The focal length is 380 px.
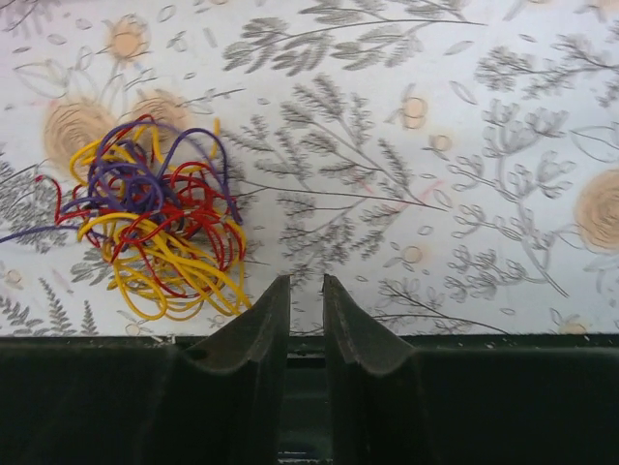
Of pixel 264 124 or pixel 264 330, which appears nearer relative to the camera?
pixel 264 330

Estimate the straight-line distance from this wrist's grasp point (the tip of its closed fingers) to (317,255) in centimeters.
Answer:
4.5

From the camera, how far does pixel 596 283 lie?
0.185 metres

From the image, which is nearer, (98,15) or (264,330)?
(264,330)

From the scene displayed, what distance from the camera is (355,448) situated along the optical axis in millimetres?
61

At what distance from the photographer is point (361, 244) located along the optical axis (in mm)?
190

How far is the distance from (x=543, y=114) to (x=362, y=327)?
0.457 feet

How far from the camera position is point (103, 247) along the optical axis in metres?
0.196

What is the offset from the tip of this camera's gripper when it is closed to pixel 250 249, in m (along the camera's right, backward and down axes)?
(-0.029, -0.046, -0.013)

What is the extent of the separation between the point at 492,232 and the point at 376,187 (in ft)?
0.198

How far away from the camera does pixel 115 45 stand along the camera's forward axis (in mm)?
173

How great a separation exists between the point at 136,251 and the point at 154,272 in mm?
16

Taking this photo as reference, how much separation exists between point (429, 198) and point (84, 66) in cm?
17.5

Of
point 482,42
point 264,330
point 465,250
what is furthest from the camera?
point 465,250

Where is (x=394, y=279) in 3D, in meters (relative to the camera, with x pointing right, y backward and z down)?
(0.043, -0.194, 0.022)

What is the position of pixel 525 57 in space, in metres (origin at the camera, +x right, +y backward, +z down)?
(0.092, -0.161, -0.076)

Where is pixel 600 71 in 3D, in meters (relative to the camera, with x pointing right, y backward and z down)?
(0.123, -0.160, -0.070)

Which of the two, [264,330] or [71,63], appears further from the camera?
[71,63]

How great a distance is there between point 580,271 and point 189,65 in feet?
0.693

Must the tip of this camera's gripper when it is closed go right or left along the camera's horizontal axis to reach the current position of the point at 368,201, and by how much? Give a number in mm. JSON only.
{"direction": "right", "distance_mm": 29}

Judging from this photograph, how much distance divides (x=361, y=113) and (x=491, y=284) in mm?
106

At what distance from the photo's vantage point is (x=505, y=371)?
0.106 feet

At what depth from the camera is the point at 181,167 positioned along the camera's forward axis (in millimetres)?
183

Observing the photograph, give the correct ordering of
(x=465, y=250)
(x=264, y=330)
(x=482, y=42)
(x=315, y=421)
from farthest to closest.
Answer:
(x=315, y=421) > (x=465, y=250) > (x=482, y=42) > (x=264, y=330)

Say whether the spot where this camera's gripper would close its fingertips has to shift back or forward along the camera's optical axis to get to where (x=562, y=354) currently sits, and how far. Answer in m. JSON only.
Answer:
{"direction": "back", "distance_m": 0.116}

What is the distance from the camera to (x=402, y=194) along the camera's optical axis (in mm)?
181

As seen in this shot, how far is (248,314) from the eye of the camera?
102 mm
